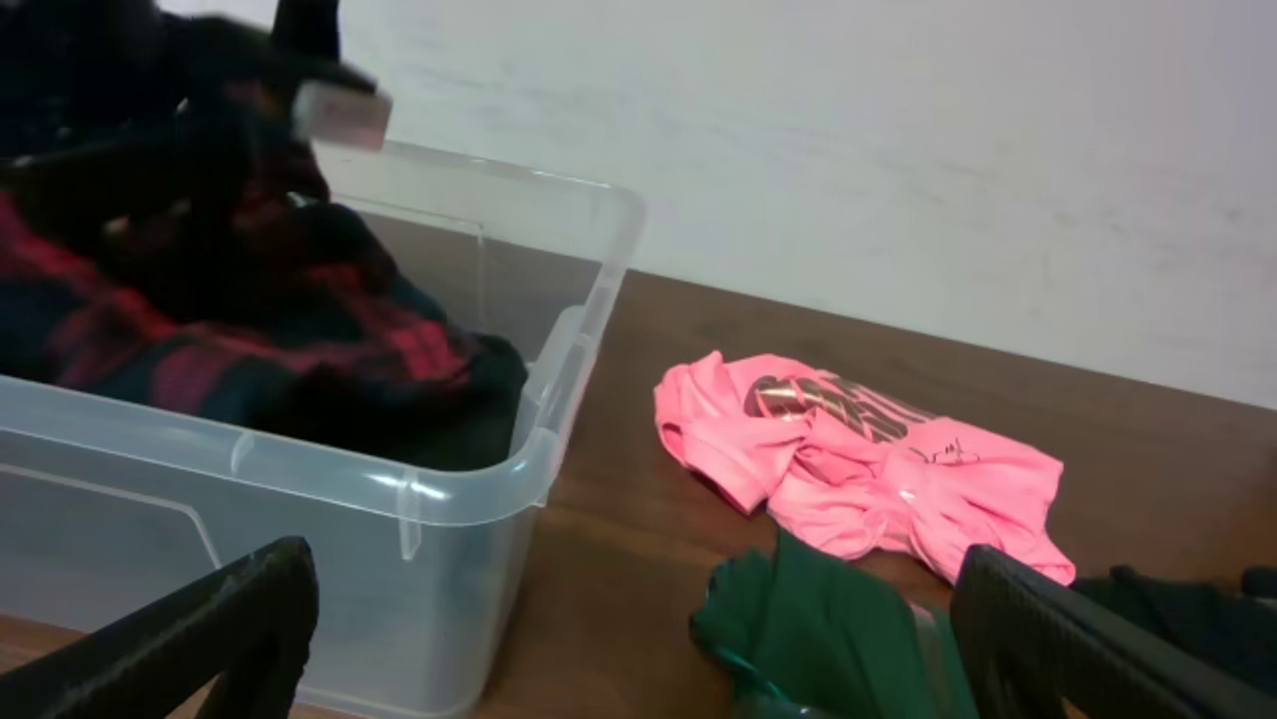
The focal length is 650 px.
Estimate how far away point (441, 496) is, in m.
0.166
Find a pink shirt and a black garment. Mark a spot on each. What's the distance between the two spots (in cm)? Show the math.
Pink shirt: pixel (874, 476), depth ~ 34.3 cm
Black garment: pixel (1218, 626), depth ~ 30.9 cm
Difference across the image ~ 16.7 cm
Depth difference = 34.3 - 30.9 = 3.4 cm
Total distance = sqrt(difference across the image**2 + depth difference**2) = sqrt(16.7**2 + 3.4**2) = 17.0 cm
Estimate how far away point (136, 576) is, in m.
0.215
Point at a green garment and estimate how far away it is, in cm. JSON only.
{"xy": [823, 642], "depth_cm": 23.6}
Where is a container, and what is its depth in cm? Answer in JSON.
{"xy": [148, 492], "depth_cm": 18.5}
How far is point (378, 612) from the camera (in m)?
0.201
